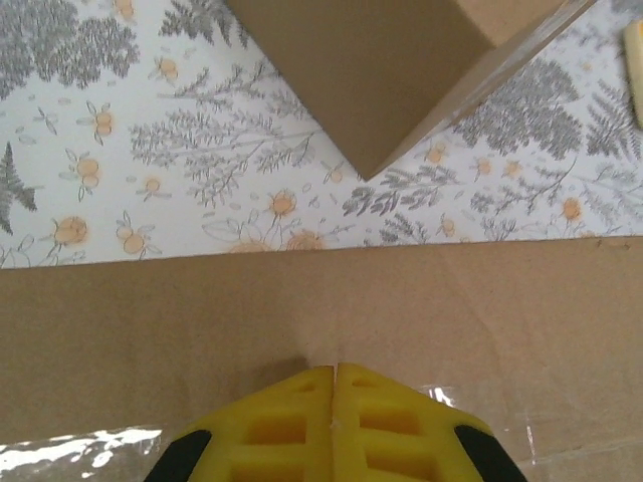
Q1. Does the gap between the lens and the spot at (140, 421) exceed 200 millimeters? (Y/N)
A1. N

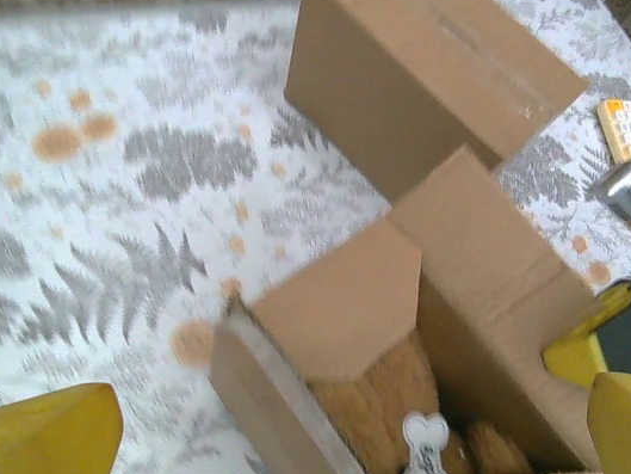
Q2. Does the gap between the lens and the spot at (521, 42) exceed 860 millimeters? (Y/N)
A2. N

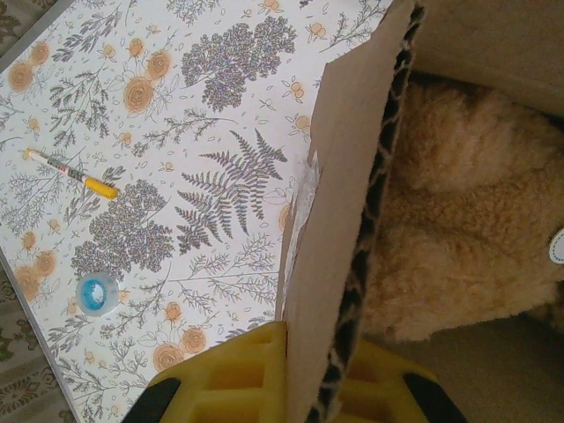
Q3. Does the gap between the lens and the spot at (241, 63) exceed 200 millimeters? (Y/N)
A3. Y

